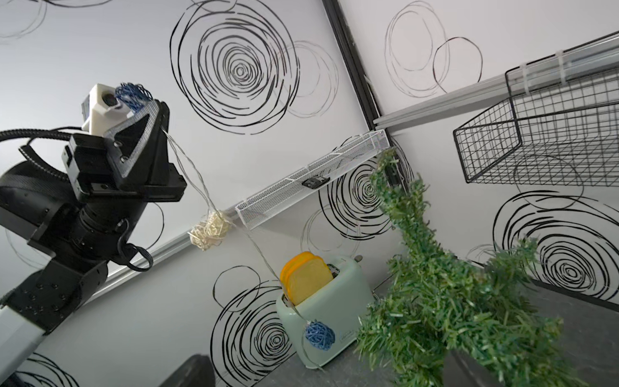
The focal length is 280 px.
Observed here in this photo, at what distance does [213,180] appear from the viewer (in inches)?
28.80

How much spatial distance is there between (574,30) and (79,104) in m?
0.910

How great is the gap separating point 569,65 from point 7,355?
2.580 ft

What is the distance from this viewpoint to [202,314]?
736mm

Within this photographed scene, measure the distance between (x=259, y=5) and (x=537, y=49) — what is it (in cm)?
63.6

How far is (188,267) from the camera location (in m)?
0.721

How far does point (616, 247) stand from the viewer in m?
0.459

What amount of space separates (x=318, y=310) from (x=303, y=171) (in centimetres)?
34.6

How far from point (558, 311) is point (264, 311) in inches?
26.73

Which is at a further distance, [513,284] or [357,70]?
[357,70]

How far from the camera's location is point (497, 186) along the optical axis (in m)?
0.628

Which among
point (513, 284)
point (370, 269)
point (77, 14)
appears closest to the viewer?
point (513, 284)

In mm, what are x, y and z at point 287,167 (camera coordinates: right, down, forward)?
(-60, -65, 796)

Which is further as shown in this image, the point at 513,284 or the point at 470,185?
the point at 470,185

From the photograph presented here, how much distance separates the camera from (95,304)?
2.158 ft

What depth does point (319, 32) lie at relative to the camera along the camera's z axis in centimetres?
81.5

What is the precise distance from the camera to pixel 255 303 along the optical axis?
2.565 ft

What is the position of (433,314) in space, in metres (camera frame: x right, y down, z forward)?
(0.098, 0.089, 0.211)

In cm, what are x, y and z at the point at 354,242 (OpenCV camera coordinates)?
(14.4, 14.6, 88.0)

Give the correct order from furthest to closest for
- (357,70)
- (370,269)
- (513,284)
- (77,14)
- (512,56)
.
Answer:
(370,269)
(357,70)
(77,14)
(512,56)
(513,284)

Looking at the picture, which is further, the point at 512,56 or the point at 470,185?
the point at 470,185

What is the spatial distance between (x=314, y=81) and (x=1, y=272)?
80.6 centimetres

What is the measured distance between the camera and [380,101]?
0.853 m
